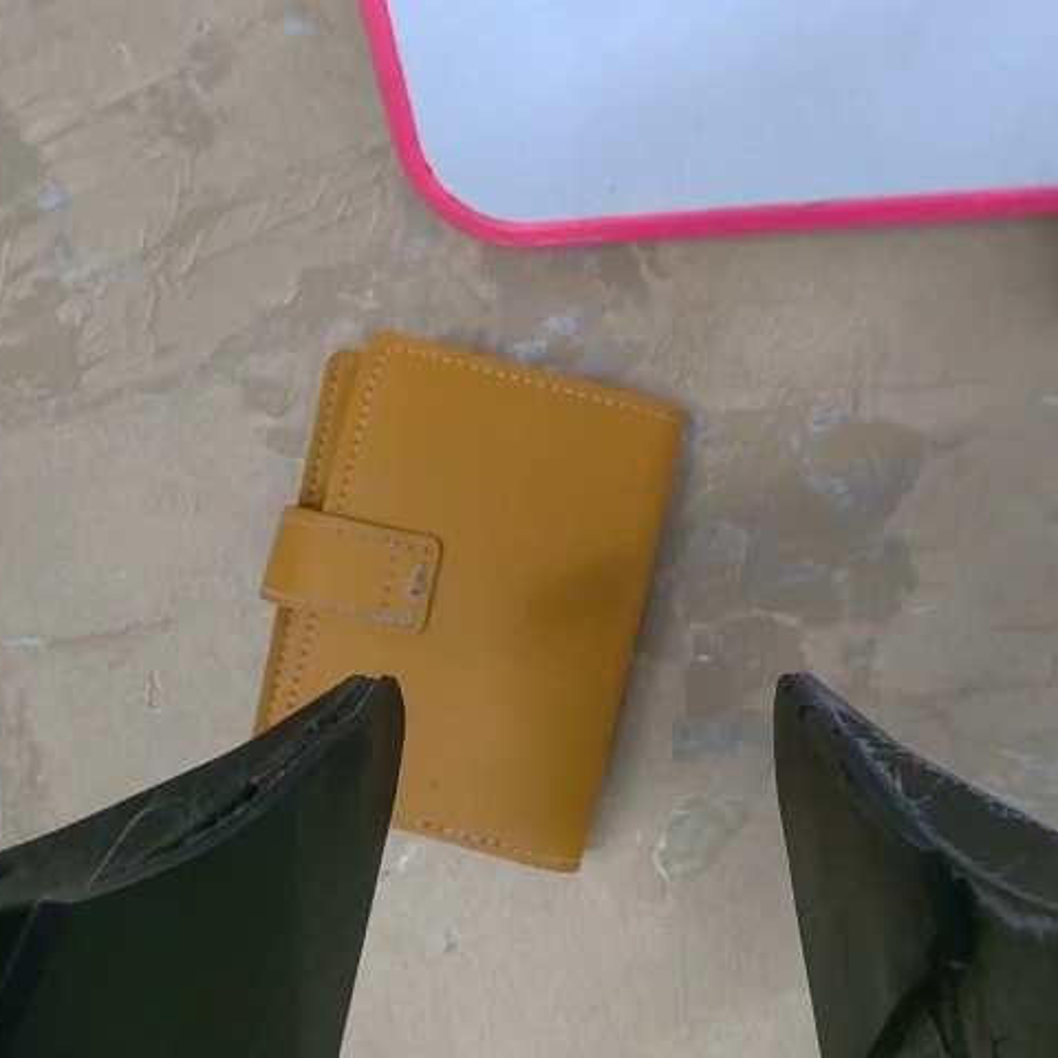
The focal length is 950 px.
Query: How broad is the orange wallet located at (466, 541)? Tell me briefly.
Result: About 80 mm, judging by the image.
